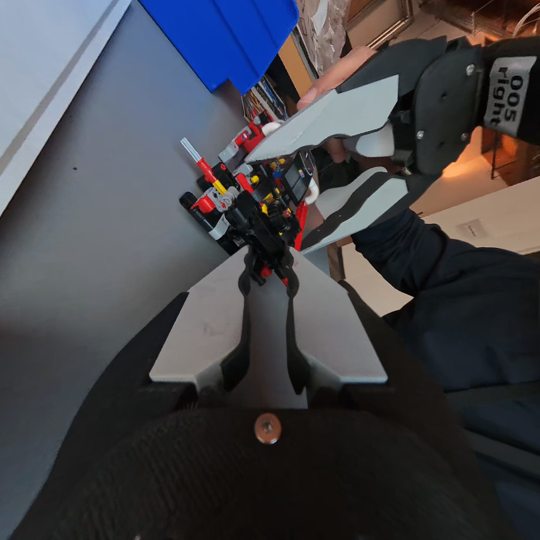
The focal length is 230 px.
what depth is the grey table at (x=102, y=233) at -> 0.106 metres
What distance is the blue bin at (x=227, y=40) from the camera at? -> 0.195 metres
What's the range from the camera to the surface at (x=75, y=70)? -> 0.116 metres
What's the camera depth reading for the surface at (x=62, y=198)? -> 0.097 metres
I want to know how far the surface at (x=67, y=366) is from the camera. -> 0.082 metres
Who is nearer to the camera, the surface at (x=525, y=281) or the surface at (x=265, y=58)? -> the surface at (x=265, y=58)
